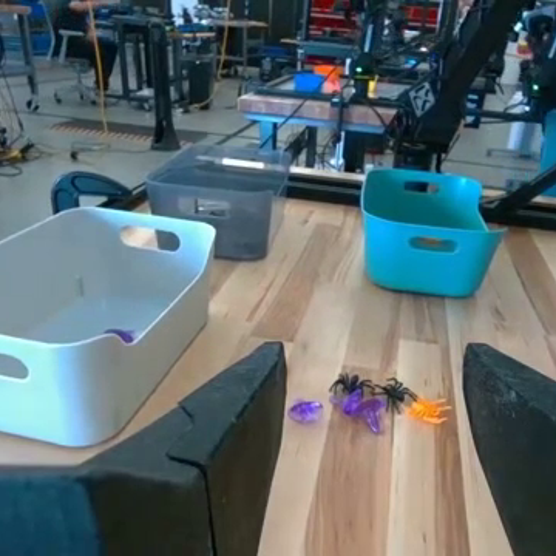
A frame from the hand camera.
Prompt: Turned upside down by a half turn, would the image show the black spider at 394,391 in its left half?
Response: yes

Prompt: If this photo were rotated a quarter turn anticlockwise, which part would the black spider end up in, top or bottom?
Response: top

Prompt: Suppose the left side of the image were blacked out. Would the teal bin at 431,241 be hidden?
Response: no

